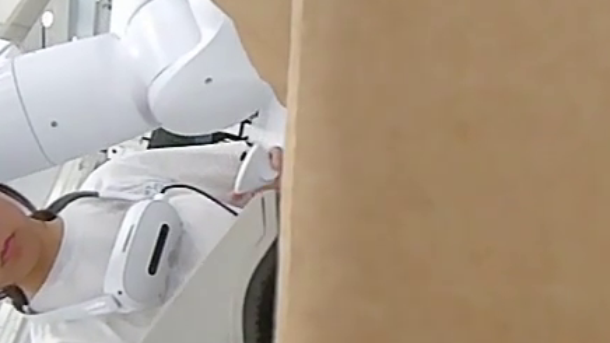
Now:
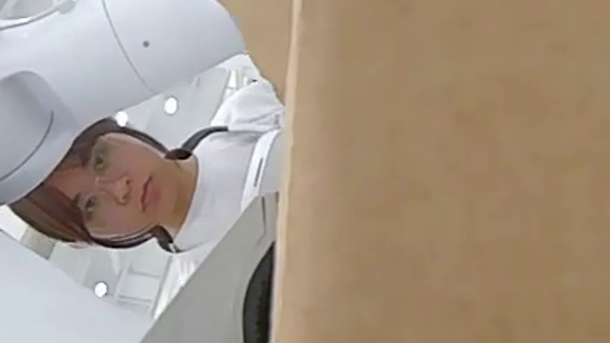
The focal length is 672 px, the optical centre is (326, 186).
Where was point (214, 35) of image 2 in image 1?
[120, 118]
